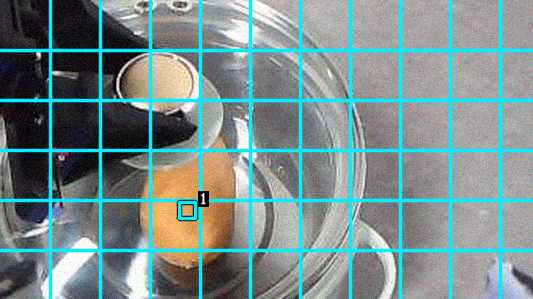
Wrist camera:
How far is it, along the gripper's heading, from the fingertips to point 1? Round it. approximately 11 inches
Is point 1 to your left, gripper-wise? yep
